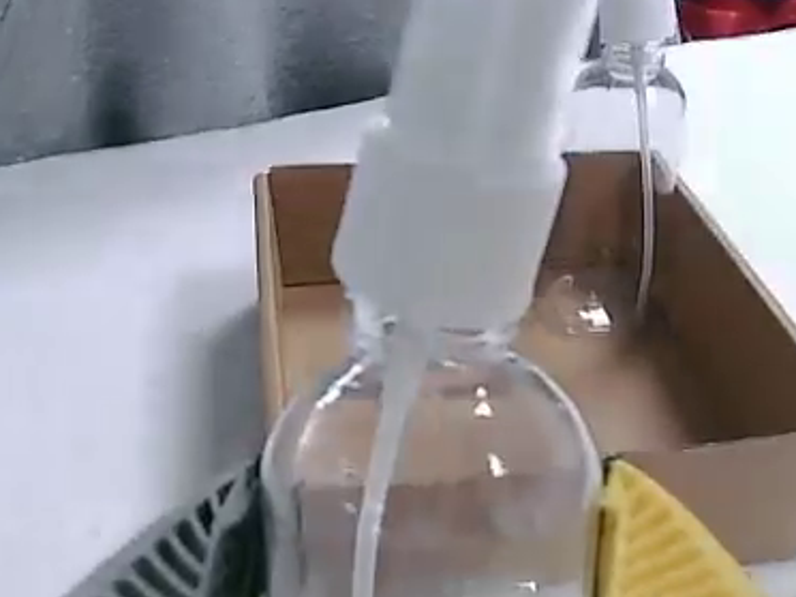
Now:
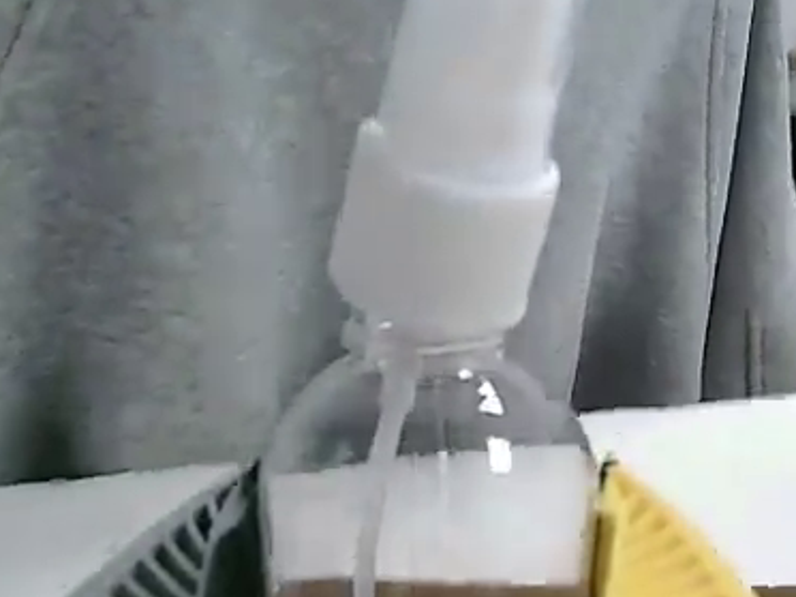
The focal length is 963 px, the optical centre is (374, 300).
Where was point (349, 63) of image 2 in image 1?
out of view
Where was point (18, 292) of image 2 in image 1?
[87, 20]
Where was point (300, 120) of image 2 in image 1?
out of view
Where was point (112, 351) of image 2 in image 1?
[153, 57]
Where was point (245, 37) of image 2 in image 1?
out of view
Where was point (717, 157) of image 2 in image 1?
out of view
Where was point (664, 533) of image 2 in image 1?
on the gripper
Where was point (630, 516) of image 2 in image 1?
on the gripper
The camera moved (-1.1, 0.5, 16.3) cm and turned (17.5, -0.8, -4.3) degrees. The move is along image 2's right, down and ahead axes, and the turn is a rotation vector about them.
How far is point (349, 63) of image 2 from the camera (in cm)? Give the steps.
Match in image 1: out of view, so can't triangulate
Estimated depth ~ 28.8 cm
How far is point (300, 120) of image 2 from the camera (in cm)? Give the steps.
Match in image 1: out of view, so can't triangulate
Estimated depth ~ 28.9 cm
